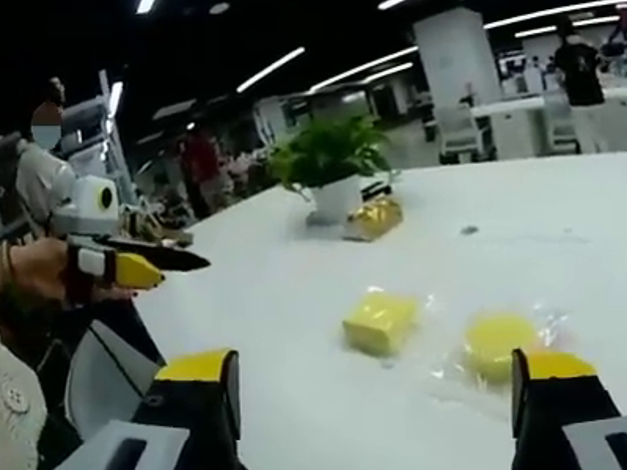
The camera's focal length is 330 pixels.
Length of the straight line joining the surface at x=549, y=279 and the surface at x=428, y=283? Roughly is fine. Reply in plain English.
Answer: Just about 20 cm.
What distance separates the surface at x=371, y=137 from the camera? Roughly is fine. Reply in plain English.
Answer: Maybe 94 cm.
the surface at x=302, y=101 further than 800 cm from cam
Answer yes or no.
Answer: no
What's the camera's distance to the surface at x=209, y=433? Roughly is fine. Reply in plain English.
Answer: 7 cm, roughly.
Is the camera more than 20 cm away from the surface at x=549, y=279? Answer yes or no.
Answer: yes
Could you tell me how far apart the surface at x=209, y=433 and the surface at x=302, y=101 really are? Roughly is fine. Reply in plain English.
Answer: Looks like 597 cm.
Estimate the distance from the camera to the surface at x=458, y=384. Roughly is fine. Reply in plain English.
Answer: Depth: 31 cm.
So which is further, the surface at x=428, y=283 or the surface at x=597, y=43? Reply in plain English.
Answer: My answer is the surface at x=597, y=43.
